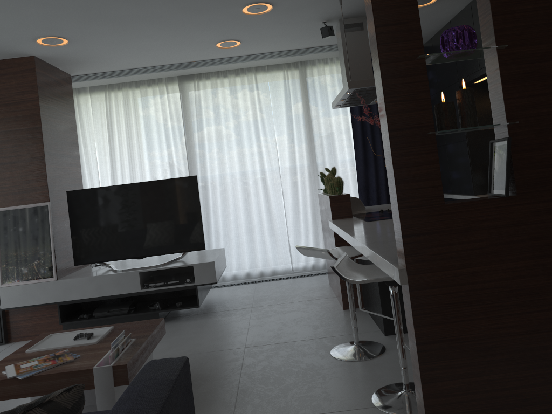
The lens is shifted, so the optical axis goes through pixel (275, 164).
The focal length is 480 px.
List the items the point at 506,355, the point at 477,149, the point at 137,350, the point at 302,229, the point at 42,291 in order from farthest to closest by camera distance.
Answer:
the point at 302,229, the point at 477,149, the point at 42,291, the point at 137,350, the point at 506,355

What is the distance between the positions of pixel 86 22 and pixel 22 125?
1.27 m

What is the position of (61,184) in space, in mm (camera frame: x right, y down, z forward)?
(-2068, 194, 4595)

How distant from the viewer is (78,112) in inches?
229

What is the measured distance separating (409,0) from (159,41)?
3.05 meters

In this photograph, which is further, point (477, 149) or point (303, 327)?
point (477, 149)

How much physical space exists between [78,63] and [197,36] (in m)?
1.33

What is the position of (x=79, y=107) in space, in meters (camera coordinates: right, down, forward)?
(-2.41, -0.70, 5.84)

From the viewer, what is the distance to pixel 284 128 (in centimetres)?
586

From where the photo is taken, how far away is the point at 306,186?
5830 mm

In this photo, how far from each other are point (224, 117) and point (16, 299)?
9.59 feet

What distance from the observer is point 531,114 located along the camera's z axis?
5.93 feet

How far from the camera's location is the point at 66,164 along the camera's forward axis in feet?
15.6

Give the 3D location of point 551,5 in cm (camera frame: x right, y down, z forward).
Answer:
(105, -61, 182)

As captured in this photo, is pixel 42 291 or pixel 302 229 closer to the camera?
pixel 42 291

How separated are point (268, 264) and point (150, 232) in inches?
70.4

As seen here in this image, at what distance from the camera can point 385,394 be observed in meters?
2.38

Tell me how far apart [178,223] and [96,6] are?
2008 millimetres

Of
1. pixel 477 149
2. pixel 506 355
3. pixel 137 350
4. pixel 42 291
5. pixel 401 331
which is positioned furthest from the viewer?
pixel 477 149

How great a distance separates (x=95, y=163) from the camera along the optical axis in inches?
229

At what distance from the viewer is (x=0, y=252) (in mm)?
4255

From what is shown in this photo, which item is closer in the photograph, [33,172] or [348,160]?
[33,172]

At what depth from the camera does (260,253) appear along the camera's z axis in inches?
228
